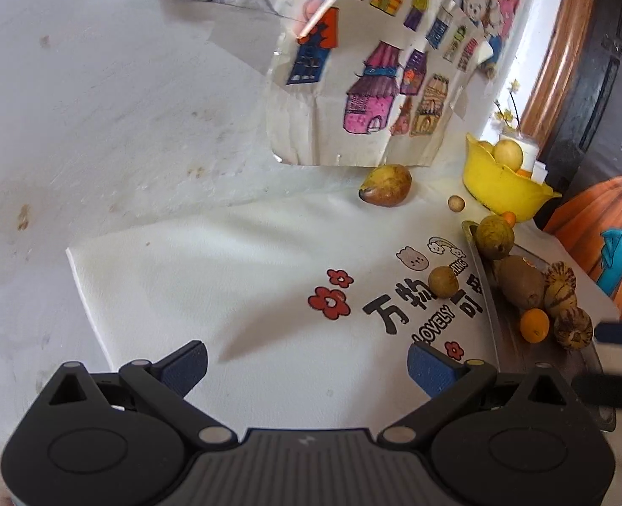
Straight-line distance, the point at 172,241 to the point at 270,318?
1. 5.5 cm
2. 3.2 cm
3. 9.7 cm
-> 3
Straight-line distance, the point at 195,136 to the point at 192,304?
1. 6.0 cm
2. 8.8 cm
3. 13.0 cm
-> 3
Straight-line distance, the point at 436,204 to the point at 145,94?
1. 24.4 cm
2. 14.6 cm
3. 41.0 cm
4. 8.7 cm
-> 3
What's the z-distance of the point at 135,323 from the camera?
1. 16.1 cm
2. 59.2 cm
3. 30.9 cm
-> 1
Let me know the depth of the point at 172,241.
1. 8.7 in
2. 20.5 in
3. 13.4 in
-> 1
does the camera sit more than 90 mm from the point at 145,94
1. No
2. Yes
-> 2
